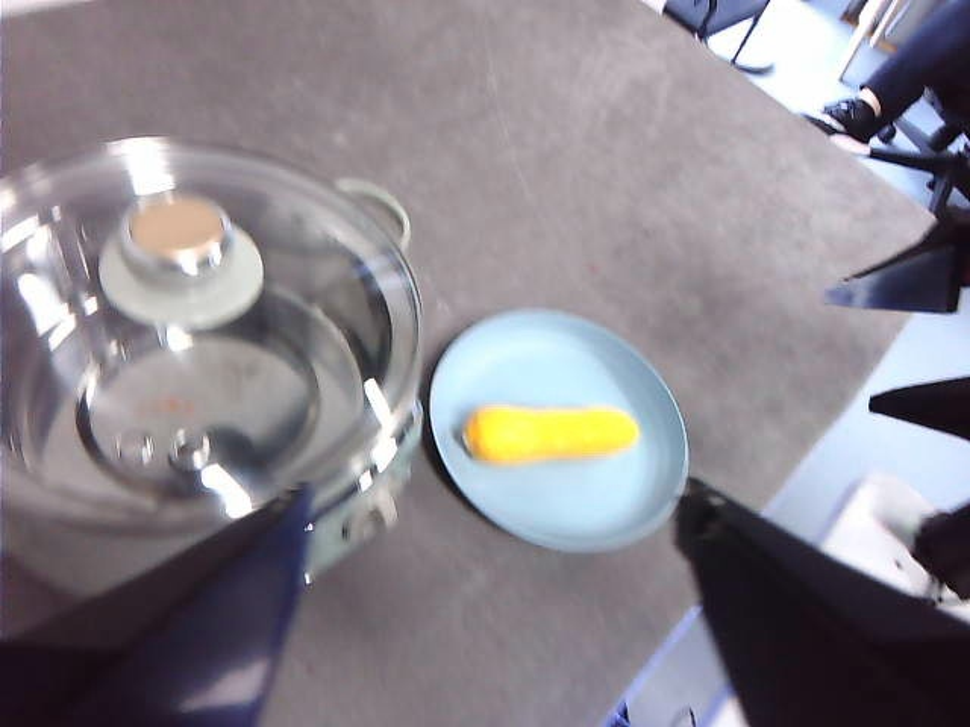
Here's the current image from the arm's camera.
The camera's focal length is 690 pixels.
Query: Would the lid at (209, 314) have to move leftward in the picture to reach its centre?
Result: no
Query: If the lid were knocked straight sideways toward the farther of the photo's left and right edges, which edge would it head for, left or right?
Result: right
